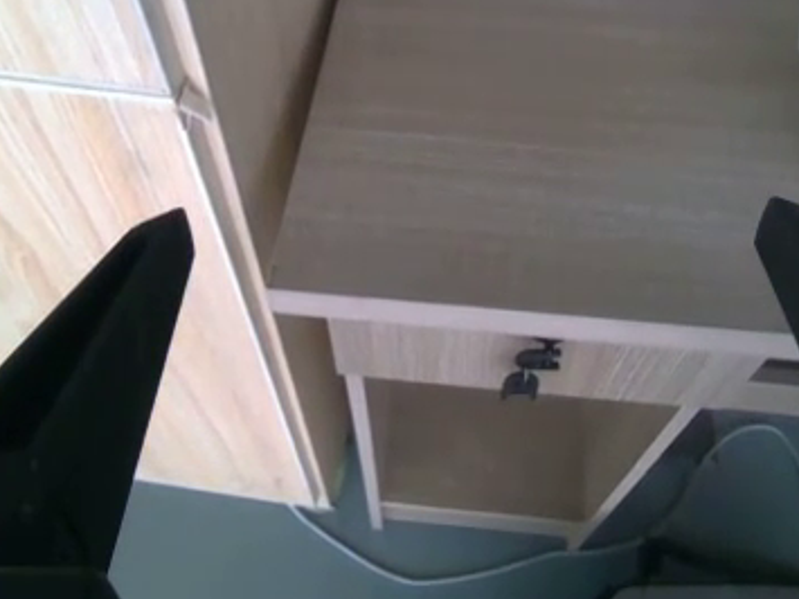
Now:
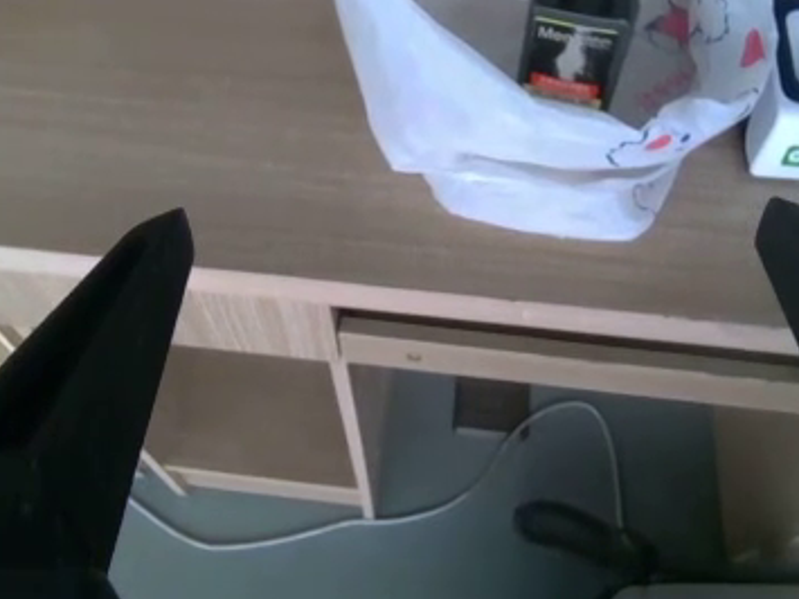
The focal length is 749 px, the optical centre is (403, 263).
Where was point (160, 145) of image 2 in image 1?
[590, 194]
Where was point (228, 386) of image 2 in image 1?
[432, 418]
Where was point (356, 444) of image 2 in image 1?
[632, 481]
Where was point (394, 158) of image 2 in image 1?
out of view
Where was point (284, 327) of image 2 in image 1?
[696, 377]
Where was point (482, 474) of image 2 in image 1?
[678, 501]
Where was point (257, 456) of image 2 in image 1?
[471, 489]
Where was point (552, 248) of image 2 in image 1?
out of view
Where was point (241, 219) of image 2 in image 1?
[709, 273]
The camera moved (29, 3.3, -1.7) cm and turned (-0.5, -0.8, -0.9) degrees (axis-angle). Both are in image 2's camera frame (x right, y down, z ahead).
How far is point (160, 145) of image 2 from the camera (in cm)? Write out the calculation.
In image 1: (590, 194)
Lens distortion: small
With the camera's turn undone = (590, 194) rotated by (0.5, 0.8, 0.9) degrees = (602, 190)
Disparity in x = 602 − 160 = 442 px
Pixels from centre = 602 − 403 = 199 px
Depth = (focal length × move right − pixels from centre × move ahead) ÷ disparity = (749 × 29 − 199 × (-1.7)) ÷ 442 = (21721 − (-338.3)) ÷ 442 = 22059.3 ÷ 442 = 49.9 cm
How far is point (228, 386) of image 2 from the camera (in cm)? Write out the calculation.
In image 1: (432, 418)
Lens distortion: small
With the camera's turn undone = (432, 418) rotated by (0.5, 0.8, 0.9) degrees = (440, 412)
Disparity in x = 440 − 228 = 212 px
Pixels from centre = 440 − 403 = 37 px
Depth = (focal length × move right − pixels from centre × move ahead) ÷ disparity = (749 × 29 − 37 × (-1.7)) ÷ 212 = (21721 − (-62.9)) ÷ 212 = 21783.9 ÷ 212 = 102.8 cm
